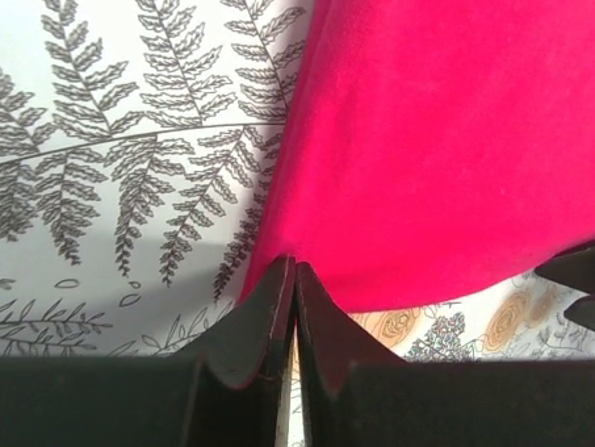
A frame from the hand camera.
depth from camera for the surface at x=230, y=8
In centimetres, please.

approximately 11.2 cm

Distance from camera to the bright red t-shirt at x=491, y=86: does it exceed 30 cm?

nope

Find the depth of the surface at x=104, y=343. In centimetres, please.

approximately 13.0 cm

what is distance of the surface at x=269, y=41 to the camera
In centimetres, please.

approximately 12.1 cm

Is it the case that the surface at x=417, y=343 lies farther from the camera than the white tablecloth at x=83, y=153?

yep

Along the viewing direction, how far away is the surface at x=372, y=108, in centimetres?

approximately 14.3 cm

